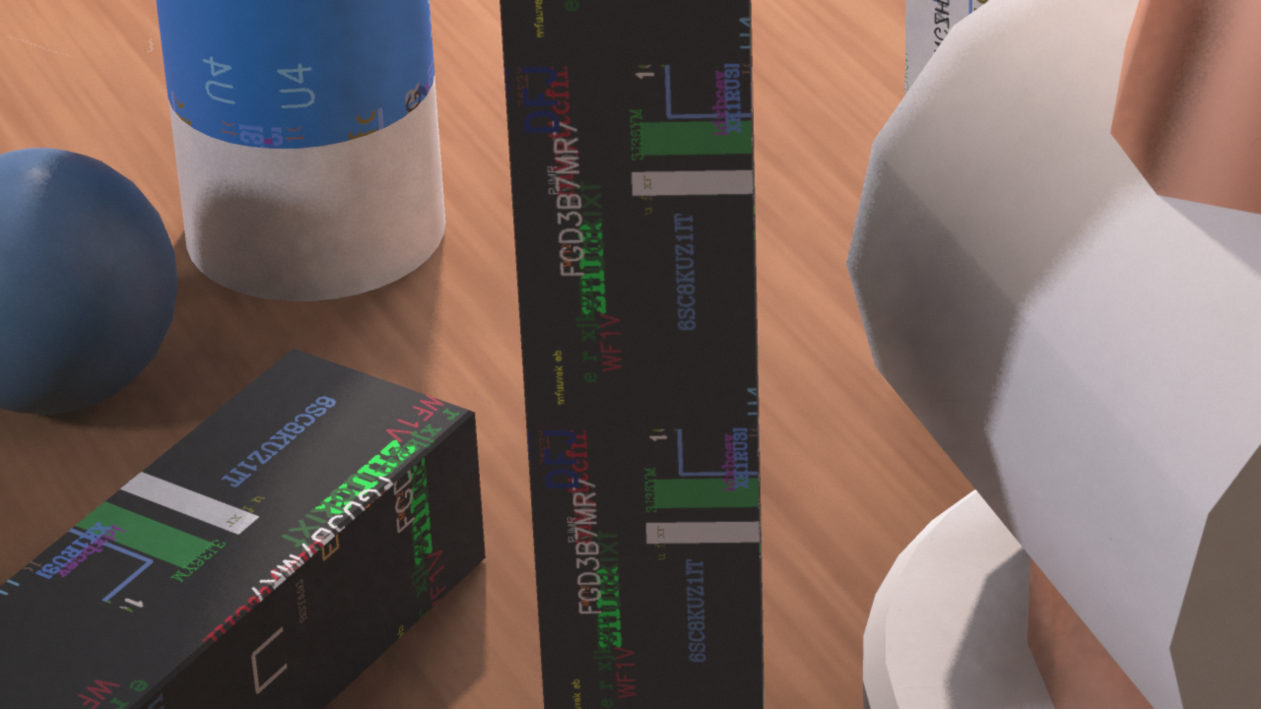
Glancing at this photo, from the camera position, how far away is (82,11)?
938 millimetres

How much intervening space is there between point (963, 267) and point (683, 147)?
2.58 inches

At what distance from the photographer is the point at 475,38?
0.919 metres

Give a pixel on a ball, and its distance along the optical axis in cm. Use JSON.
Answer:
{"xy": [77, 281], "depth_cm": 75.5}

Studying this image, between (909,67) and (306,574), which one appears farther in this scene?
(909,67)

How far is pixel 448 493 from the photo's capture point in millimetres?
721

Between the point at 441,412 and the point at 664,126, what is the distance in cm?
16.4

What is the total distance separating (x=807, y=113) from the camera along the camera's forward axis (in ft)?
2.898

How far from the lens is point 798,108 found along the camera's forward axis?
0.885 meters

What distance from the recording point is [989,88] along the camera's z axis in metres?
0.620

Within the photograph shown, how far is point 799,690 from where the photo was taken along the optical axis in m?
0.705

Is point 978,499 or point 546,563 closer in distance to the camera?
point 546,563

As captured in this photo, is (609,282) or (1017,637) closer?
(609,282)

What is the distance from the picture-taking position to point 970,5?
2.410 ft

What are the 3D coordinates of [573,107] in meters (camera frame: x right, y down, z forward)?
(-0.009, -0.038, 0.567)

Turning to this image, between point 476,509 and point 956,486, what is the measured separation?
101 mm

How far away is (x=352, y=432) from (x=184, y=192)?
132mm

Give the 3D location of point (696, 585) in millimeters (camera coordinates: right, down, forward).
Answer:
(11, 39, 620)
